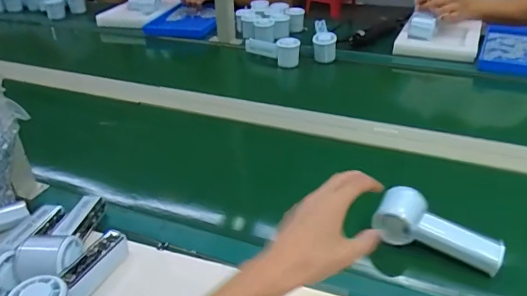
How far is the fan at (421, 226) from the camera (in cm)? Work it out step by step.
Endpoints: (377, 208), (505, 250)
Actual span ≈ 17.0 cm
Span in the image = √((505 − 377)² + (250 − 208)²) = 135 px
Focal length ≈ 450 px
Depth = focal length × actual span ÷ span in the image = 450 × 17.0 ÷ 135 = 56.7 cm
